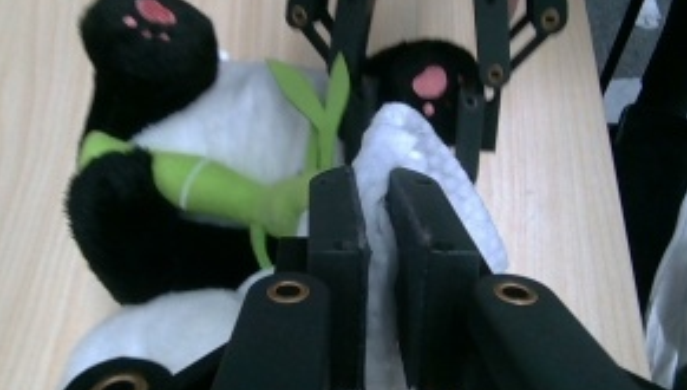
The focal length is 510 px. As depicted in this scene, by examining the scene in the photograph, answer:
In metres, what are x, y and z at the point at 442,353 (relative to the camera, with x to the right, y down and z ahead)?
(0.015, 0.024, 0.078)

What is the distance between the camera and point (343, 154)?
18.9cm

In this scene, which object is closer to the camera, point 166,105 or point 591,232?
point 166,105

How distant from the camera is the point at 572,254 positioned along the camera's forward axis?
26.6 cm

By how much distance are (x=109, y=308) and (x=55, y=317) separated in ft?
0.095

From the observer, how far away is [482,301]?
7.0 centimetres

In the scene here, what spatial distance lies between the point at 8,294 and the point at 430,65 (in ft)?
0.813

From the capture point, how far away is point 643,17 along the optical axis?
3.572 feet

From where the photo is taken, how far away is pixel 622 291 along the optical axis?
25.8 cm

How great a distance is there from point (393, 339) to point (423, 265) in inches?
0.80

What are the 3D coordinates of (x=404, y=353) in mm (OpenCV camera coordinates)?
(10, 25, 84)

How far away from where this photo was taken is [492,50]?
0.541 feet

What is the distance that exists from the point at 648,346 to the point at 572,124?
6.21 inches

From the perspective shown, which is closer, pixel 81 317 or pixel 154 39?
pixel 154 39

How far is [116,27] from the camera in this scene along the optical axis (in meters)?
0.169

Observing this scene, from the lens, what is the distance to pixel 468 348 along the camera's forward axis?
7.6 cm

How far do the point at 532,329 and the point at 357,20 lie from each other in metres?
0.135

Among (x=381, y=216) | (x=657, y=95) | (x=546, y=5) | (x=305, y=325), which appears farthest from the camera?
(x=657, y=95)

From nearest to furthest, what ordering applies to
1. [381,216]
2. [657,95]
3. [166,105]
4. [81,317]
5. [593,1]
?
1. [381,216]
2. [166,105]
3. [81,317]
4. [657,95]
5. [593,1]

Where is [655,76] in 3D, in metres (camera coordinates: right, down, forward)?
(0.299, -0.114, 0.498)

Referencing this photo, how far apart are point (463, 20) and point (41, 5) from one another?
11.32 inches

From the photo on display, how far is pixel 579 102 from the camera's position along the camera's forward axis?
29.8cm

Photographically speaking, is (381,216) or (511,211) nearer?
(381,216)
